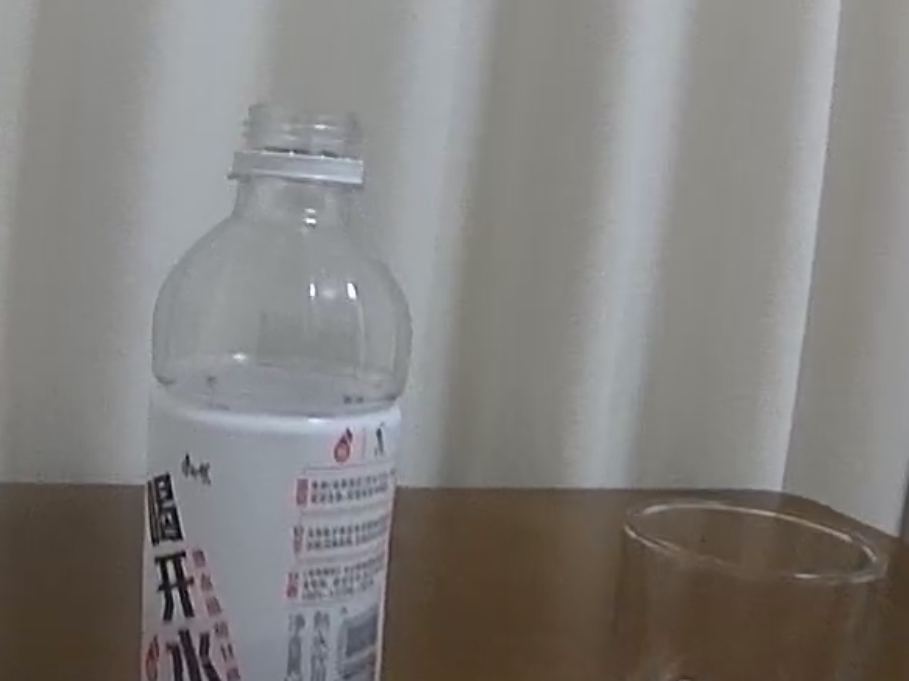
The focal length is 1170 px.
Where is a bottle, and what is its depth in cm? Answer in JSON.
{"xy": [278, 320], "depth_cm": 23.8}
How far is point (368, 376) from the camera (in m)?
0.249
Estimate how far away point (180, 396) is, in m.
0.237
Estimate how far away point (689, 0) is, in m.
0.679
